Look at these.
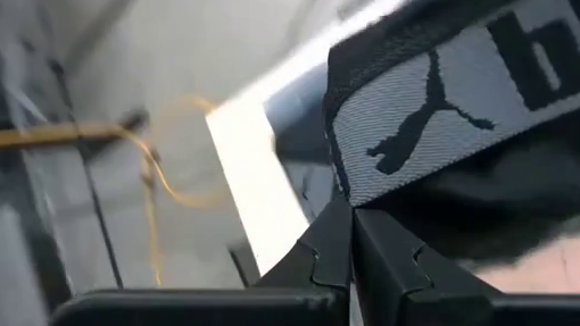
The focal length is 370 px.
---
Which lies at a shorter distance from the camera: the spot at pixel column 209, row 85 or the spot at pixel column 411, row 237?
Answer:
The spot at pixel column 411, row 237
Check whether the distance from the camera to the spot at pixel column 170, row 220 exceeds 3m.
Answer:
No
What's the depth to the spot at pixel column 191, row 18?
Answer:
Approx. 1.73m
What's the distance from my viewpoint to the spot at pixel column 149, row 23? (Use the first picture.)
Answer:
Approx. 1.93m
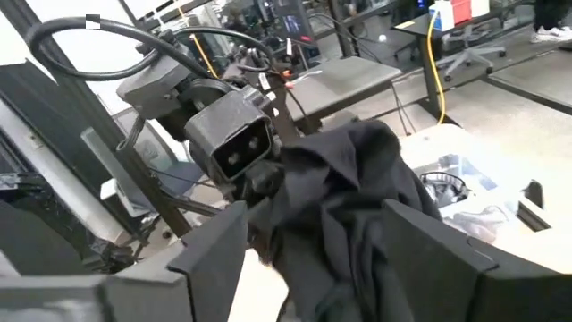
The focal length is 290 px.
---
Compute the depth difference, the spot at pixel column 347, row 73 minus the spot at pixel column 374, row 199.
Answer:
Approx. 1.18m
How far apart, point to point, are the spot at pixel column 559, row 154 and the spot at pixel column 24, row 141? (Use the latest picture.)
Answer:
Approx. 3.90m
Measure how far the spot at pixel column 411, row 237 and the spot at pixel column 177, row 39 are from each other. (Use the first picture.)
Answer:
Approx. 1.91m
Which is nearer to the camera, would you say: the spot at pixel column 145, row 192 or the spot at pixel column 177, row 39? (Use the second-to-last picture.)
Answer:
The spot at pixel column 177, row 39
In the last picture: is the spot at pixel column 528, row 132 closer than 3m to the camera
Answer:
Yes
